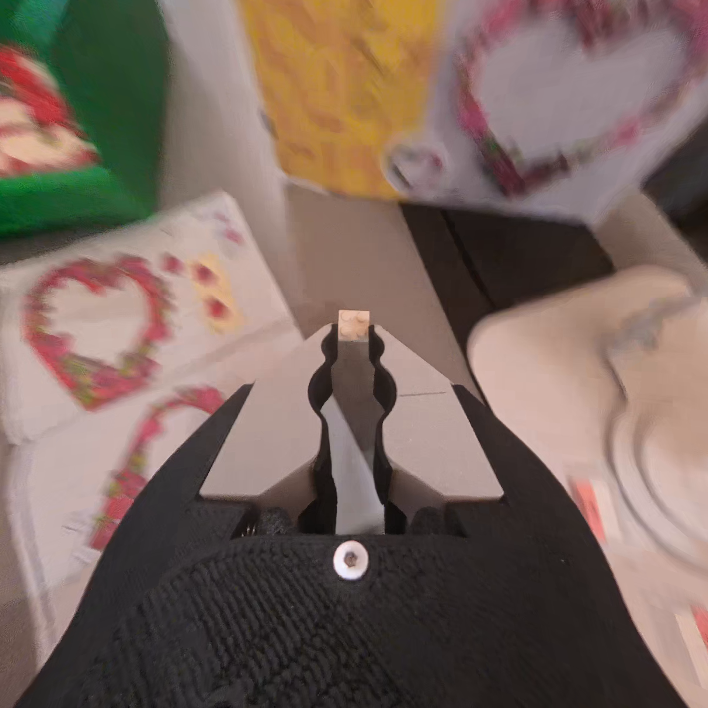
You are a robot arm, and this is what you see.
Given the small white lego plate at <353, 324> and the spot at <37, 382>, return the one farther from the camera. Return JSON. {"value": "spot at <37, 382>"}
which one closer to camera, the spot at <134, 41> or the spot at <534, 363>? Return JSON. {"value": "spot at <534, 363>"}
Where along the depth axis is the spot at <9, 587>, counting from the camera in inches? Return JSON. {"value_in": 5.7}
